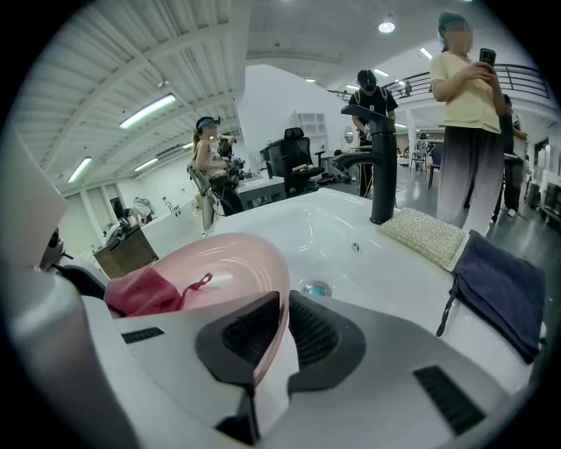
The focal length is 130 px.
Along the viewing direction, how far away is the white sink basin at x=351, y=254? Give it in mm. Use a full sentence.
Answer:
Along the camera's viewing axis, the white sink basin at x=351, y=254 is 229 mm out.
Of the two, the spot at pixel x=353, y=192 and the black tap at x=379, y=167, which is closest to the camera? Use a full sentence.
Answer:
In this photo, of the spot at pixel x=353, y=192 and the black tap at x=379, y=167, the one closer to the camera is the black tap at x=379, y=167.
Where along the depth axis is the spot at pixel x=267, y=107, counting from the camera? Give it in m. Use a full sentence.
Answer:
The depth of the spot at pixel x=267, y=107 is 2.469 m.
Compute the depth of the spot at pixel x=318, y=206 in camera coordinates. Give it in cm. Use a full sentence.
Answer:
The z-distance from the camera to the spot at pixel x=318, y=206 is 36.8 cm.
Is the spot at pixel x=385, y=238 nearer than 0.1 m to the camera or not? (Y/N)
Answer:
N
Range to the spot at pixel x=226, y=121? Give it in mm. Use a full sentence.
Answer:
Measured from the camera, the spot at pixel x=226, y=121 is 3305 mm away.
